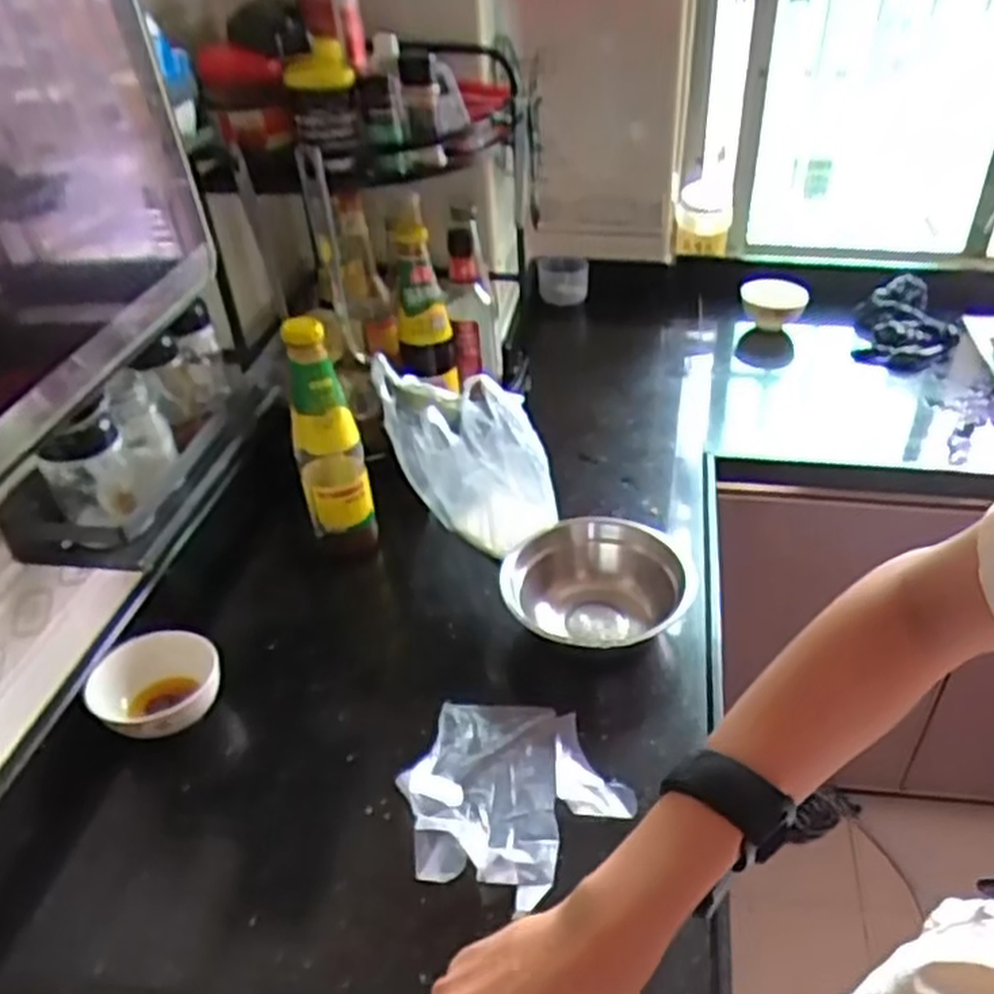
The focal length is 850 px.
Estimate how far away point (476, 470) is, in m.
0.941
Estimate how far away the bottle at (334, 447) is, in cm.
91.9
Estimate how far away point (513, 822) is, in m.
0.708
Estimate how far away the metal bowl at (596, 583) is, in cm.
88.7
